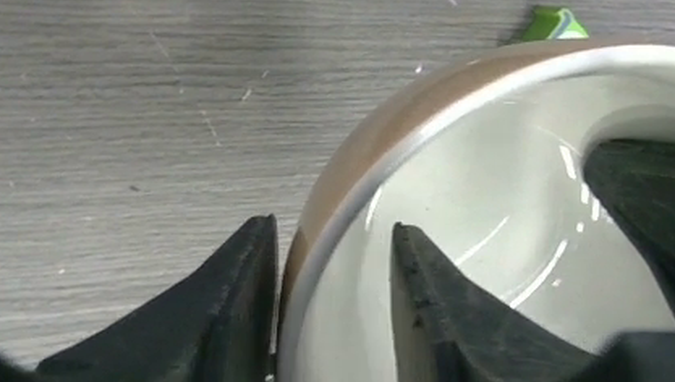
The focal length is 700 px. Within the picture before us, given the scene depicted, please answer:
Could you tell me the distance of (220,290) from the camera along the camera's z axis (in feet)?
0.337

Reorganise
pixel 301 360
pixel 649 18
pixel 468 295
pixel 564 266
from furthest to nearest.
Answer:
pixel 649 18, pixel 564 266, pixel 301 360, pixel 468 295

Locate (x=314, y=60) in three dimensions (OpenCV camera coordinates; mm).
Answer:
(-9, -54, 289)

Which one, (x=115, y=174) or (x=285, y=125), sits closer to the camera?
(x=115, y=174)

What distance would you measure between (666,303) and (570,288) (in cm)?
2.3

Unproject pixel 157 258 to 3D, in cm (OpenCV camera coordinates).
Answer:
(-7.3, 2.7, 28.7)

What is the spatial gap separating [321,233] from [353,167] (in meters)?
0.013

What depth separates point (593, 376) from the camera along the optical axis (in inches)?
1.49

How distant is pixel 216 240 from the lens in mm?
294

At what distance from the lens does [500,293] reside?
0.185 meters

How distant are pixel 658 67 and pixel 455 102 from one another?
0.038m

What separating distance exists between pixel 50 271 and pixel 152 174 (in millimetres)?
54

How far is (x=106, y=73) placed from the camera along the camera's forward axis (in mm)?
260

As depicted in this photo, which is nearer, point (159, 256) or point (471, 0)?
point (159, 256)

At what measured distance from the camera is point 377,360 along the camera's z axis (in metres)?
0.164

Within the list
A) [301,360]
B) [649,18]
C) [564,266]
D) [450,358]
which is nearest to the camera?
[450,358]

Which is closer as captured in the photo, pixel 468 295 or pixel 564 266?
pixel 468 295

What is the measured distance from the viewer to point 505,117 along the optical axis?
164 mm

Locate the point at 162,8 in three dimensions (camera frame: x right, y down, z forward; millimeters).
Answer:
(-66, -69, 261)

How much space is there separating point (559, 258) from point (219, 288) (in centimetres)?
11.0

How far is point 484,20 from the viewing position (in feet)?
1.029

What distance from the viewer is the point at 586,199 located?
6.96 inches

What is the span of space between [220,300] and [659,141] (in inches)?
4.23
